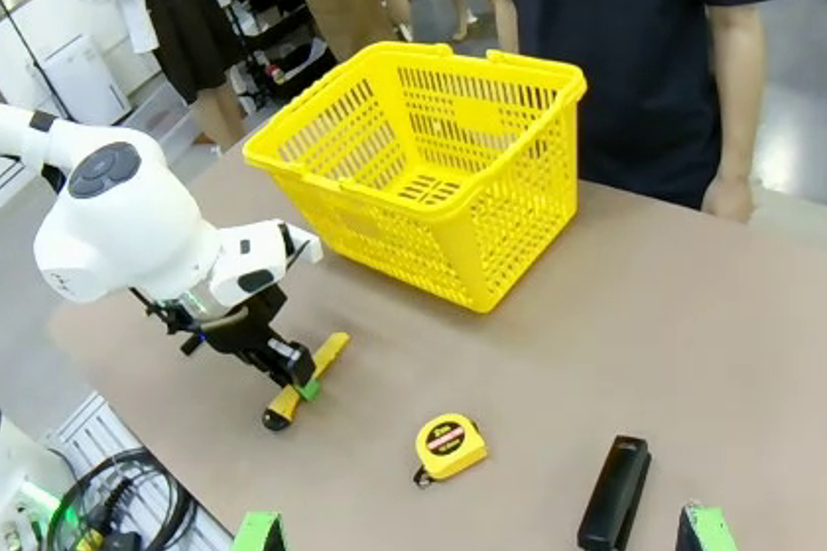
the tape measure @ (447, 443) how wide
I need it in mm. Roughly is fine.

60 millimeters

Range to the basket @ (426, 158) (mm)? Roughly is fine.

990 millimeters

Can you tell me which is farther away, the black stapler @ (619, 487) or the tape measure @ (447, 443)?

The tape measure

